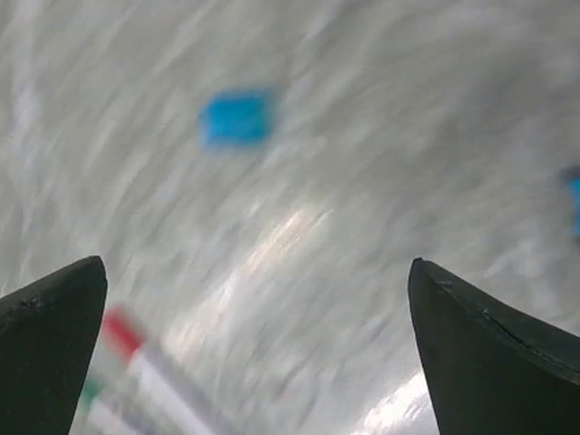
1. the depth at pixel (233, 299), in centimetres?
30.1
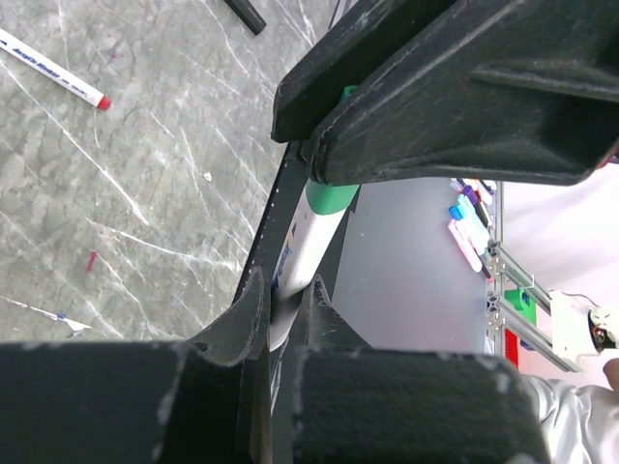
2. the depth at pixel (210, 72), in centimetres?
41.6
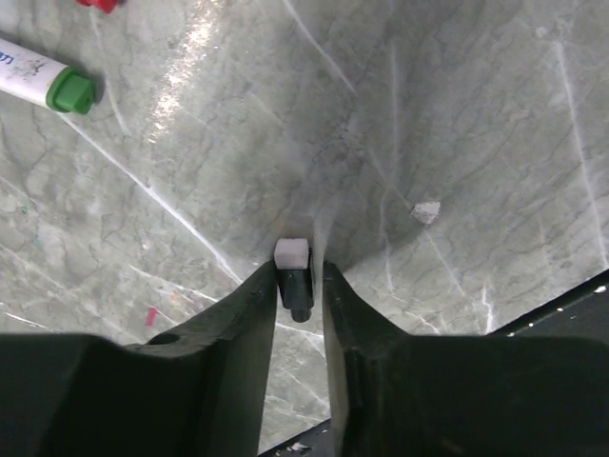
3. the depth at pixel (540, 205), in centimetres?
12.3
